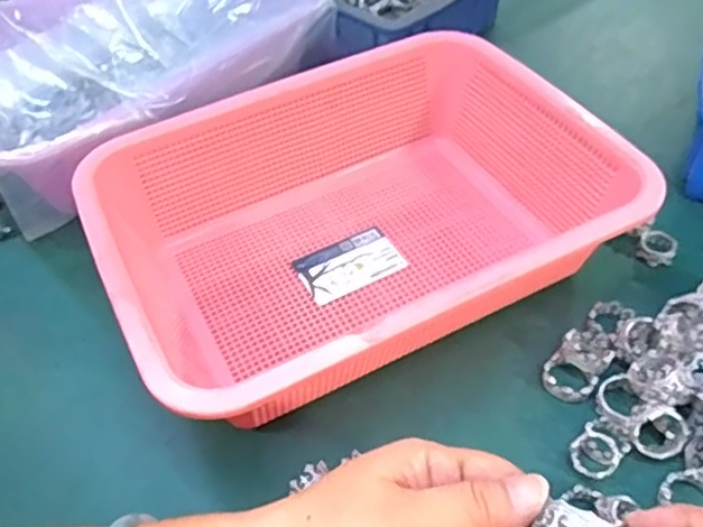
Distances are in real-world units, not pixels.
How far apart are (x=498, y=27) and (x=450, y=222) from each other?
0.269m

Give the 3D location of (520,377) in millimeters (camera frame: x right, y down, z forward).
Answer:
(98, 66, 386)

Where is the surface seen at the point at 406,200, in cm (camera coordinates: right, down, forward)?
(4.0, -4.6, 48.5)

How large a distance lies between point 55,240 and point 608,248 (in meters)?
0.382

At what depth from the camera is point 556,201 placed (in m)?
0.441

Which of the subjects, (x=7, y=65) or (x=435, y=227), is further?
(x=435, y=227)

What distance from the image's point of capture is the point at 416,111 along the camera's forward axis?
1.667 feet

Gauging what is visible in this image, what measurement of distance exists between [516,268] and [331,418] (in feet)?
0.437

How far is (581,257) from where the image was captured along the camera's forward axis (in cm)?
41.8

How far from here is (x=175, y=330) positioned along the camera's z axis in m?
0.368

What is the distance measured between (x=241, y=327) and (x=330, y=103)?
175 mm

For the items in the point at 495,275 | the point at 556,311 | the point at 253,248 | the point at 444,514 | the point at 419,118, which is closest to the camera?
the point at 444,514

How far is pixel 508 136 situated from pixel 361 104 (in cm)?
10.8

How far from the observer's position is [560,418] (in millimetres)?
368

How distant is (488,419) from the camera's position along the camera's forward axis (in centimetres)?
37.4

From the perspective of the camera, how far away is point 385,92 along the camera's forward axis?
1.607 feet

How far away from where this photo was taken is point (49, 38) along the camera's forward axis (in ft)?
1.709

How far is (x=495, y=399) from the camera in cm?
38.0

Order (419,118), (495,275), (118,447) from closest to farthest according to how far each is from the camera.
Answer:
(495,275), (118,447), (419,118)

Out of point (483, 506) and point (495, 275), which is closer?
point (483, 506)

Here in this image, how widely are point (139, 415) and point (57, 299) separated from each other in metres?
0.118

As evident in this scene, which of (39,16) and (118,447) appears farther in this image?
(39,16)

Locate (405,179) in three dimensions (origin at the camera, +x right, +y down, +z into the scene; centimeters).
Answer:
(4.1, -6.3, 50.1)
